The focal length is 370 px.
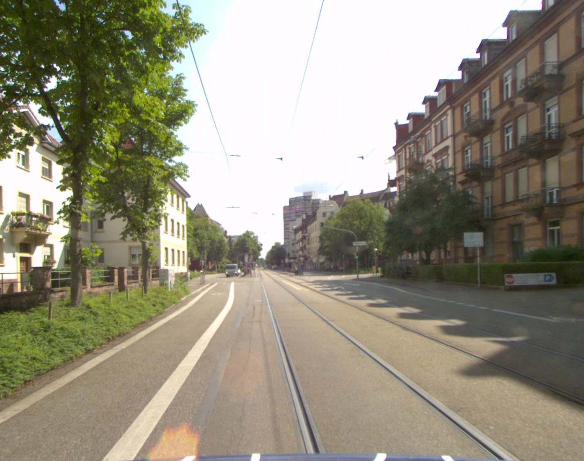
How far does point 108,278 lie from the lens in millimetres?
20760

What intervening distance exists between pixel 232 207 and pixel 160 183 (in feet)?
95.7

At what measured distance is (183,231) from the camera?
134 feet

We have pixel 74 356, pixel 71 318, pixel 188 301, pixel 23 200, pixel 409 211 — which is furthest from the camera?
pixel 409 211

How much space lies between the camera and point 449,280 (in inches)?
967

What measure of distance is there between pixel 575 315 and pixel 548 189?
15222 mm

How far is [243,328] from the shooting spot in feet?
31.8

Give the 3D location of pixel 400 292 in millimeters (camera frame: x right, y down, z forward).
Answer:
(6185, 3647, 21946)

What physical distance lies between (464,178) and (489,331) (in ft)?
88.9

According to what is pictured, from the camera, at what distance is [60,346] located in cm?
637

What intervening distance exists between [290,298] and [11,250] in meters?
16.5

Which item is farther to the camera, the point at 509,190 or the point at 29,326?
the point at 509,190

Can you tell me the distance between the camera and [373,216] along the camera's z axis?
64511mm

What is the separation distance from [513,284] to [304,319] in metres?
12.4

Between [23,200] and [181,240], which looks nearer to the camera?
[23,200]

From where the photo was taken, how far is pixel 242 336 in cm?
863

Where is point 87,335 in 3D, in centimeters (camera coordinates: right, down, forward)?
(-433, 222, 727)

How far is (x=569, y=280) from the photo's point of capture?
1905 centimetres

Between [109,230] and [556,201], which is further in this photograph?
[109,230]

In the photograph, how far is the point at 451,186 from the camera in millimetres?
35340

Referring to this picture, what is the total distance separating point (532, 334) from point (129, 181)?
41.9 ft

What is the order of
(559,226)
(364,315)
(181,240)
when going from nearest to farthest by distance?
(364,315), (559,226), (181,240)

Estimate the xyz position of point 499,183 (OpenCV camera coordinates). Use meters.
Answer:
(14.84, -3.20, 29.08)
